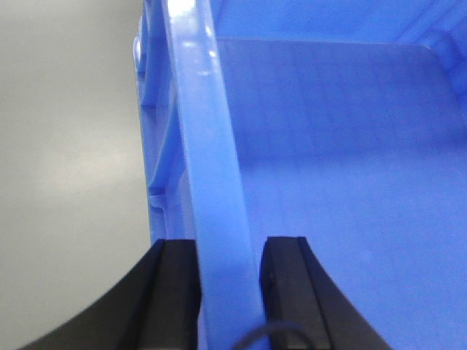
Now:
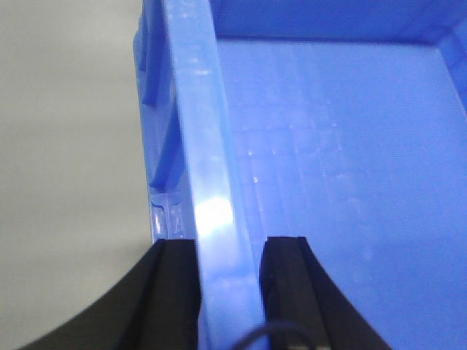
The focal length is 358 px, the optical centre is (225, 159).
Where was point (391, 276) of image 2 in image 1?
[391, 277]
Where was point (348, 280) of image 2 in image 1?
[348, 281]
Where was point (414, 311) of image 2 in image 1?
[413, 312]
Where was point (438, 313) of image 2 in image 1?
[438, 314]
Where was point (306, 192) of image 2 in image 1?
[306, 192]
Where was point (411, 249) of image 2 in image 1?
[411, 250]
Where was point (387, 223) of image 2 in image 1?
[386, 224]
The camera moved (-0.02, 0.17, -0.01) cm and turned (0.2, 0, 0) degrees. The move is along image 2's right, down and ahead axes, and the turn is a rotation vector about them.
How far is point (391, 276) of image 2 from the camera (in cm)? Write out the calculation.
Match in image 1: (391, 277)
Lens distortion: small
Corrected for the turn = (391, 277) rotated by (-0.2, 0, 0) degrees = (391, 278)
Shift in y = 278 − 276 = 2 px, too small to triangulate
Depth ≈ 28.3 cm
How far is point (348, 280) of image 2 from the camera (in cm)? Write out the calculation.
Match in image 1: (348, 281)
Lens distortion: small
Corrected for the turn = (348, 281) rotated by (-0.2, 0, 0) degrees = (348, 282)
Shift in y = 282 − 280 = 2 px, too small to triangulate
Depth ≈ 27.8 cm
